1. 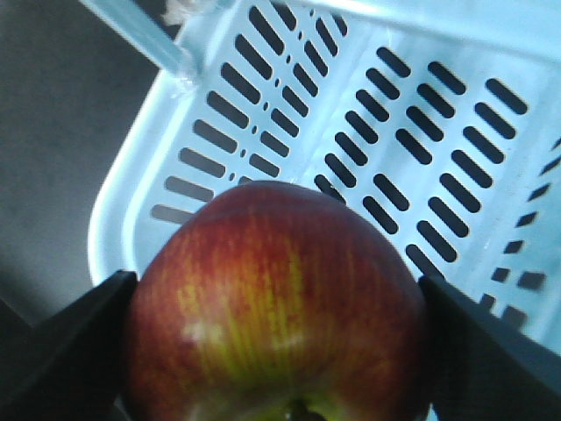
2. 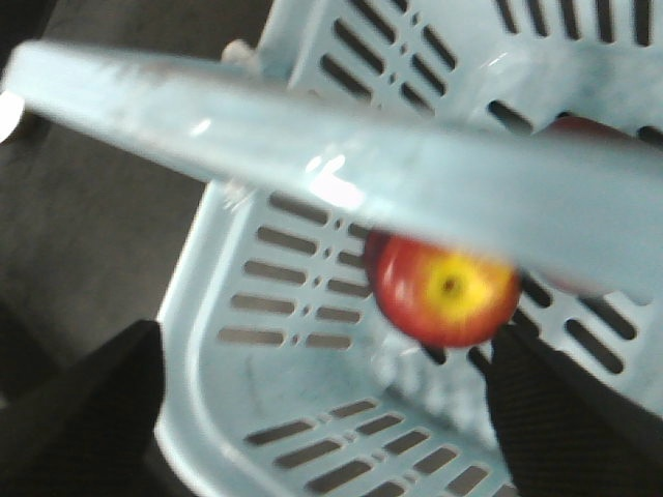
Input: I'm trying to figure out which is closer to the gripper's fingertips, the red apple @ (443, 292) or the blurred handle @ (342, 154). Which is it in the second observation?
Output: The blurred handle.
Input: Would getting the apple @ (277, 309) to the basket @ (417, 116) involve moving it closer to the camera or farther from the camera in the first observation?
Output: Farther.
